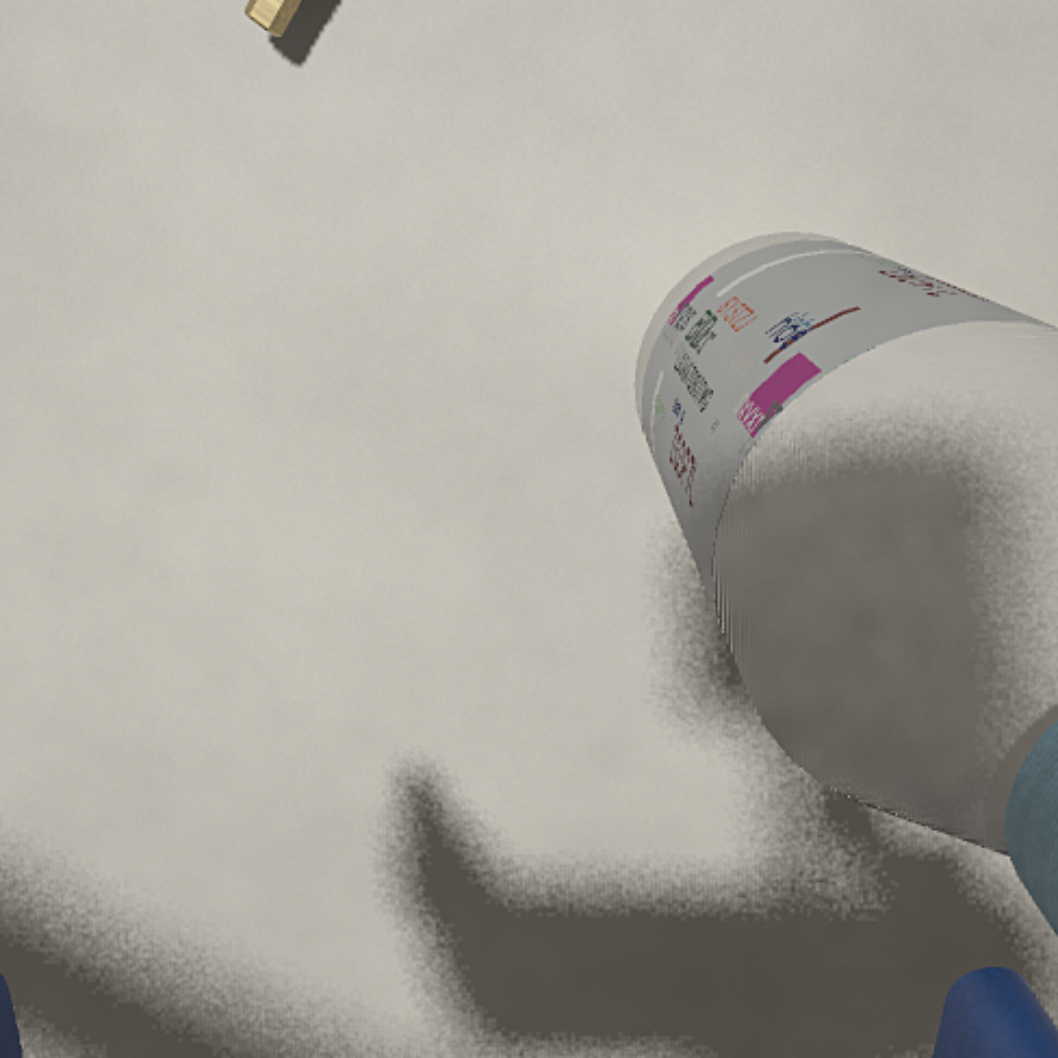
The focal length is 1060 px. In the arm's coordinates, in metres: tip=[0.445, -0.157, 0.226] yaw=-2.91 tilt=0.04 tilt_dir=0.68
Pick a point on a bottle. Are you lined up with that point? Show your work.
Bottle: pixel (970, 586)
Going straight down, the gripper lands at: (494, 520)
Gap right in the image ≈ 0.047 m
Gap up in the image ≈ 0.046 m, ignoring height (the point only appears below the landing spot because of the viewpoint)
Image right, in the arm's axes = (cos(yaw), sin(yaw)) = (cos(-2.91), sin(-2.91)) = (-0.973, -0.230)
Image up, in the arm's axes = (-sin(yaw), cos(yaw)) = (0.230, -0.973)
Move = gap right × image right + gap up × image up = 0.047 × (-0.973, -0.230) + 0.046 × (0.230, -0.973) = (-0.035, -0.056) m
Target = tip + move = (0.445, -0.157) + (-0.035, -0.056) = (0.410, -0.213) m
Distance to move = √((-0.035)² + (-0.056)²) = 0.066 m
Lined up (within 0.02 m)? 0.066 ≥ 0.02, so no
